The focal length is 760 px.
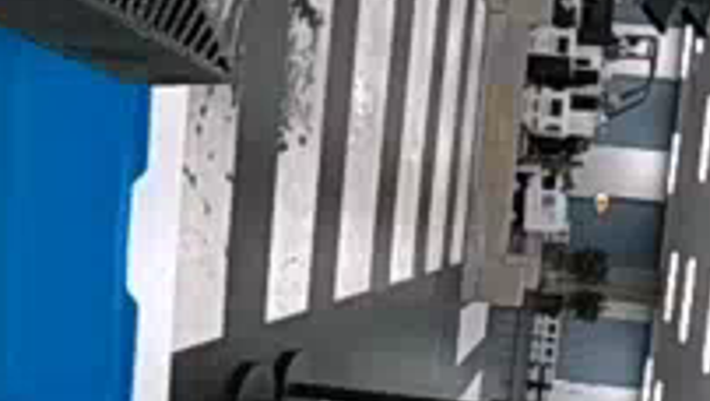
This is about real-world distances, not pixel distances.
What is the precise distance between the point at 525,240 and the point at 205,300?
7.370m

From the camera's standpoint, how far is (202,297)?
238.1 centimetres

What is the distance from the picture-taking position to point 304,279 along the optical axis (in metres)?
3.142

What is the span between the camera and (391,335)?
456.4 centimetres

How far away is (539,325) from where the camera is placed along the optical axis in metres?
10.723

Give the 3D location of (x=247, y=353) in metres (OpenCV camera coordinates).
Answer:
(-0.362, 0.534, 2.707)

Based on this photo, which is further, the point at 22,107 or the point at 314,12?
the point at 314,12

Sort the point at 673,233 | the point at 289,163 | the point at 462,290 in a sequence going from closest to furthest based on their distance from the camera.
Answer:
the point at 289,163 < the point at 462,290 < the point at 673,233

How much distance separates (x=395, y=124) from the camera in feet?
13.971

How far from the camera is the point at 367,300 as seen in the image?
402.7 cm

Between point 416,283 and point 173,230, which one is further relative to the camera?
point 416,283

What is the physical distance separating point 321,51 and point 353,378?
66.60 inches

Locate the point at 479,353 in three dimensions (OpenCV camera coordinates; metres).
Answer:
(1.384, 1.705, 8.300)

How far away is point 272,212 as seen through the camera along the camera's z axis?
282.6 centimetres

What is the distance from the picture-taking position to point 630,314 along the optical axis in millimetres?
10396

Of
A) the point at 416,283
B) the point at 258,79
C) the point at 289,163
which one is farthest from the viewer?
the point at 416,283

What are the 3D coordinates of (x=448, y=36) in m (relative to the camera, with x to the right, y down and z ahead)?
(0.644, -1.103, 5.259)

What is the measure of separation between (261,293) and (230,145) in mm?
586

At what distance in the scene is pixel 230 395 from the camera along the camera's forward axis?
2.613 m

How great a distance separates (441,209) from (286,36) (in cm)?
304.6

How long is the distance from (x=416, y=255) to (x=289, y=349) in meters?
2.018

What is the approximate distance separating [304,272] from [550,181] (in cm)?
717.9
